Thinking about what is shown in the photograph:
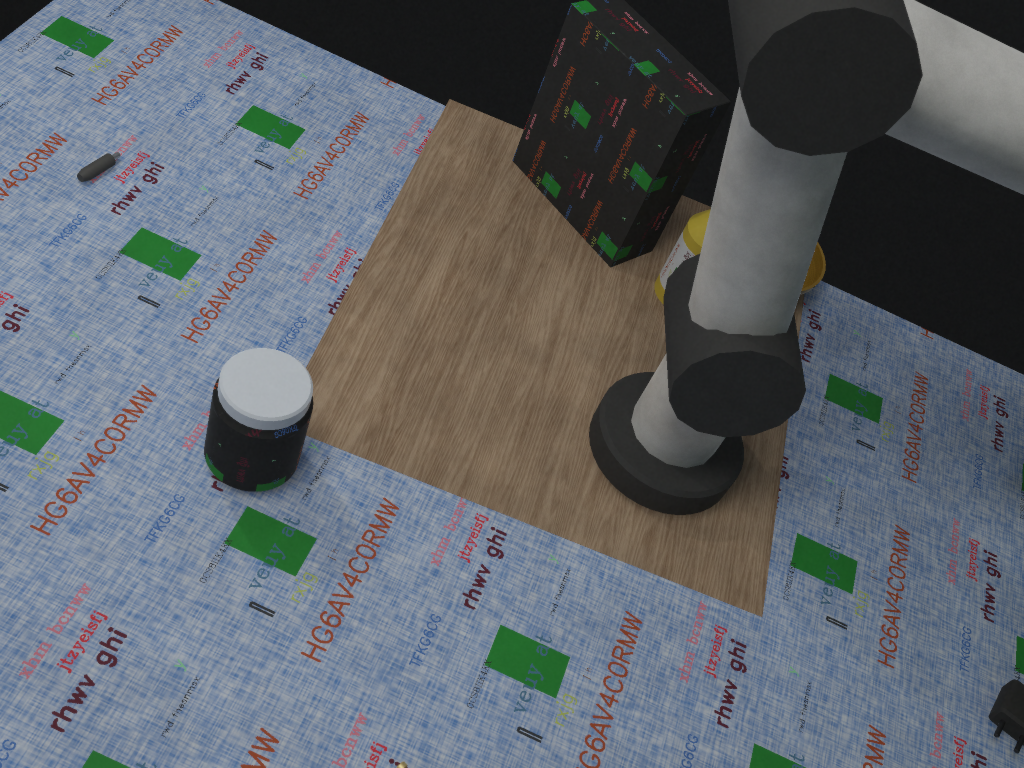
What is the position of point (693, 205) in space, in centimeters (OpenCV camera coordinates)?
(20.1, -19.8, 131.8)

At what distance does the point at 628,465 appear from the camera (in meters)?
1.010

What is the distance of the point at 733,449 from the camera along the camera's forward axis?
3.463 feet

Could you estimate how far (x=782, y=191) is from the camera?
79.0 centimetres

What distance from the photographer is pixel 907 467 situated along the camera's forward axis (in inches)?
45.50

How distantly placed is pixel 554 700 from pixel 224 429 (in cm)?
31.7

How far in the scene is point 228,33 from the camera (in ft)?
4.177

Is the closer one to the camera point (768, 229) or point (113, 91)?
point (768, 229)

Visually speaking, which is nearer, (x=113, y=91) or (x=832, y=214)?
(x=113, y=91)

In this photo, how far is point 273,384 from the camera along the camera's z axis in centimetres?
87.8

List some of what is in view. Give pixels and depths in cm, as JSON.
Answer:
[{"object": "plug", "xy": [97, 167], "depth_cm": 108.2}, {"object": "charger", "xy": [1010, 712], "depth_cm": 97.8}]

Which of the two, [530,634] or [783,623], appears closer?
[530,634]

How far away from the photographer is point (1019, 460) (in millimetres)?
1209

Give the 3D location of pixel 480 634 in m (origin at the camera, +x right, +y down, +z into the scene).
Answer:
(-0.024, 0.191, 0.908)

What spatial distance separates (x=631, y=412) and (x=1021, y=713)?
1.328 feet

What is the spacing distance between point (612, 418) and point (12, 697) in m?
0.519

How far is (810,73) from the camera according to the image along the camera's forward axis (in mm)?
700

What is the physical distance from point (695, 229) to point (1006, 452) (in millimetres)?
399
